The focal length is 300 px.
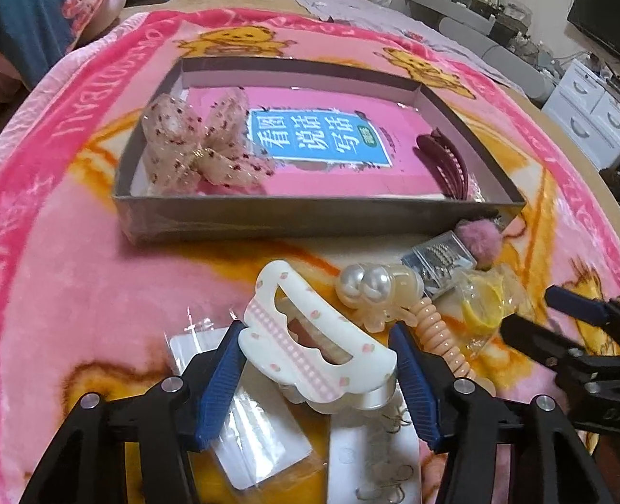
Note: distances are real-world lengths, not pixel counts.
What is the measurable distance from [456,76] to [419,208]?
593 mm

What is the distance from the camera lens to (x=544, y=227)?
0.259m

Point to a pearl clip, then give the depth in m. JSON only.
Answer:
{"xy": [365, 287], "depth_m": 0.135}

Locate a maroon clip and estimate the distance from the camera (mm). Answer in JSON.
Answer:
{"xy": [442, 162], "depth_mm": 250}

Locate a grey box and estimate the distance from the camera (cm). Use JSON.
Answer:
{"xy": [317, 220], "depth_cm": 16.8}

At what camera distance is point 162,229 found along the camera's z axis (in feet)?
0.496

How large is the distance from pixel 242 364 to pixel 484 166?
274 mm

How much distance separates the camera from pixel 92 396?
0.061 metres

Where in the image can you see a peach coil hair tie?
(437, 330)

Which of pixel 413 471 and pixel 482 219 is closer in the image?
pixel 413 471

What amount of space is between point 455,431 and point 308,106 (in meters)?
0.300

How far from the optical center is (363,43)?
0.499m

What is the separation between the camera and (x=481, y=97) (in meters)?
0.482

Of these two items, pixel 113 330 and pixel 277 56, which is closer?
pixel 113 330

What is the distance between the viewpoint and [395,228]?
0.189 meters

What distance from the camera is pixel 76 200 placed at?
16.7 centimetres

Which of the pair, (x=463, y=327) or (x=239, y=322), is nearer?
(x=239, y=322)

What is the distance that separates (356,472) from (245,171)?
0.172 metres

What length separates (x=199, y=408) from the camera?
2.65 inches

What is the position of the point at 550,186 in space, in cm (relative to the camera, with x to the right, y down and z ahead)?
(36.5, -10.1, 33.2)

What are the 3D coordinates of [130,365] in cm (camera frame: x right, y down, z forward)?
(-8.6, 5.3, 11.5)

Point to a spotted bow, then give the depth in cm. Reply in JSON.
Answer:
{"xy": [192, 148], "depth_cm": 17.7}
